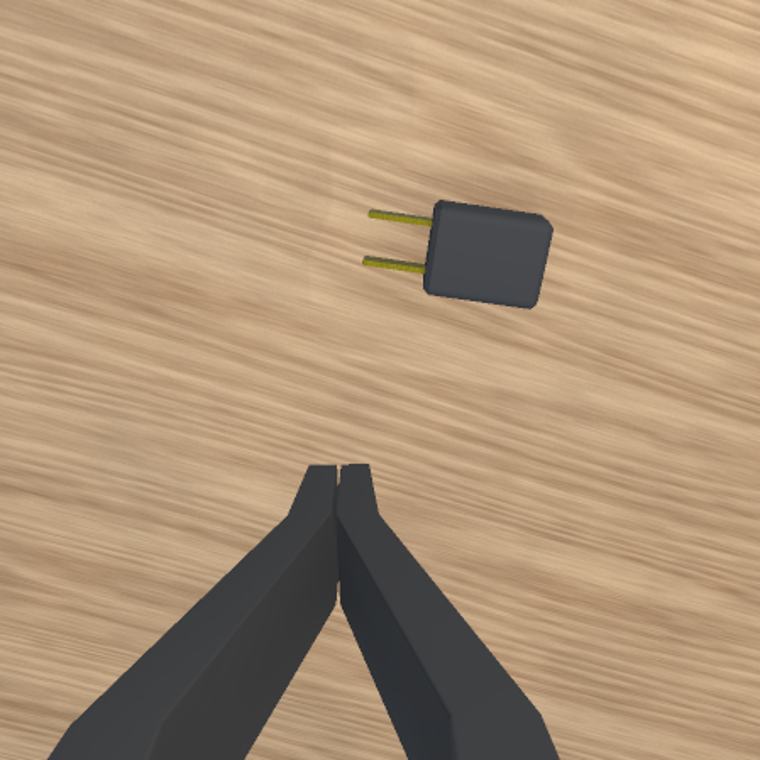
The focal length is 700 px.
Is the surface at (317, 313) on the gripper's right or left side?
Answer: Left
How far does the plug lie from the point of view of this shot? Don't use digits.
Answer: Seven inches
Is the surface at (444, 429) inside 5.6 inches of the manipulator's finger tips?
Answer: Yes
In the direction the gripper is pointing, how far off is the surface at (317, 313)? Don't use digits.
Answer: Three inches
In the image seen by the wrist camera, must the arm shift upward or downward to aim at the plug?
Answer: Up
